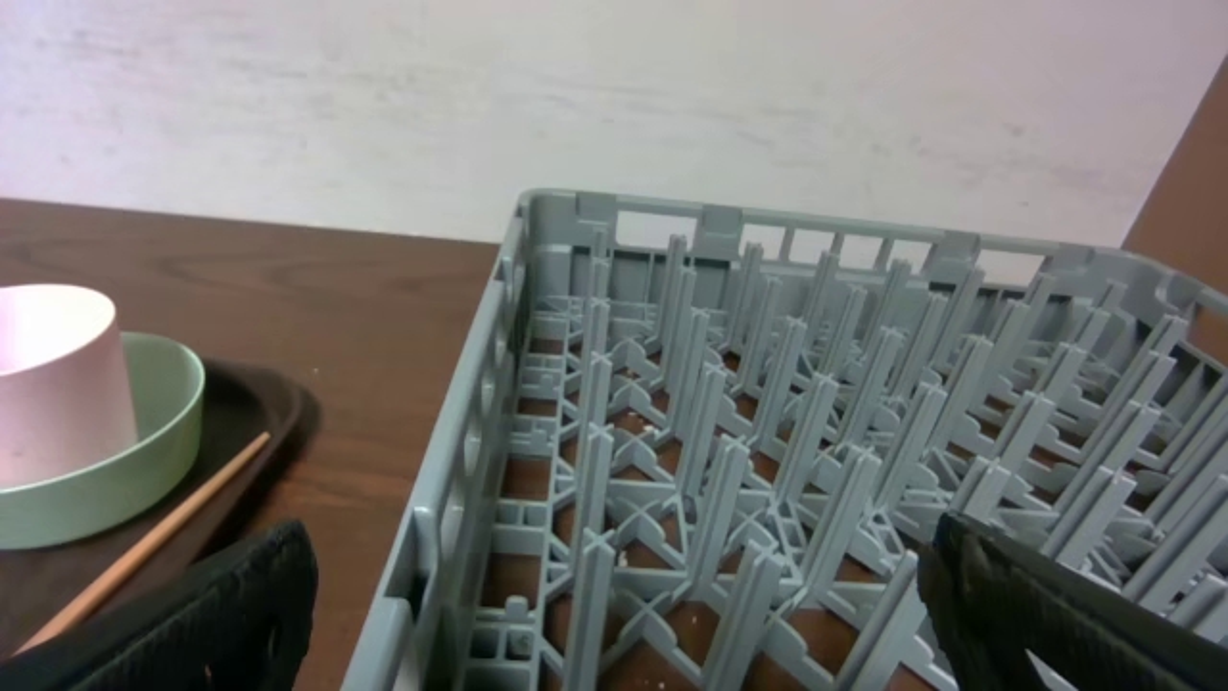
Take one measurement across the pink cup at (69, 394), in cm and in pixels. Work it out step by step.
True size ≈ 8.3 cm
Endpoints: (69, 286), (69, 471)
Apparent size = 471 - 286 = 185 px
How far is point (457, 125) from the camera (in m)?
0.56
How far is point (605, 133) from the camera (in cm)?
55.8
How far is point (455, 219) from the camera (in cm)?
59.9
